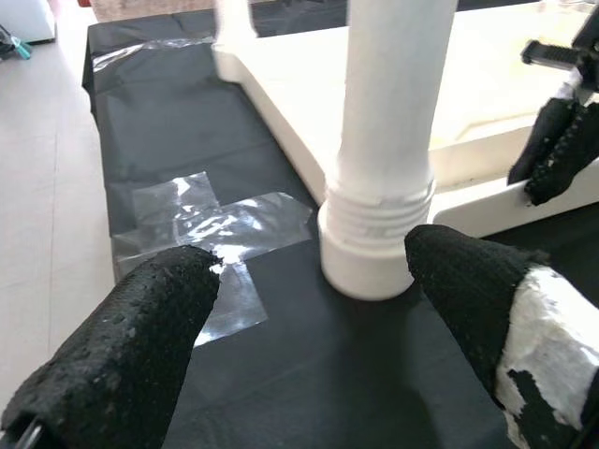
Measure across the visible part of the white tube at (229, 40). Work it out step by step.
Actual size ~ 3.8 cm
Opposite edges: (216, 40), (252, 41)
Size in pixels = sqrt((252 - 216)**2 + (41 - 40)**2) = 36 px
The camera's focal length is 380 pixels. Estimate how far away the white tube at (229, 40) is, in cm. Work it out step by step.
Distance = focal length * actual size / size in pixels = 380 * 3.8 / 36 = 40.1 cm
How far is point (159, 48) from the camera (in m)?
0.510
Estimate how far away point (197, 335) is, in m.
0.090
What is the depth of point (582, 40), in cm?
21.1
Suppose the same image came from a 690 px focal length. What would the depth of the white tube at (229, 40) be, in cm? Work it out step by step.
Distance = focal length * actual size / size in pixels = 690 * 3.8 / 36 = 72.8 cm
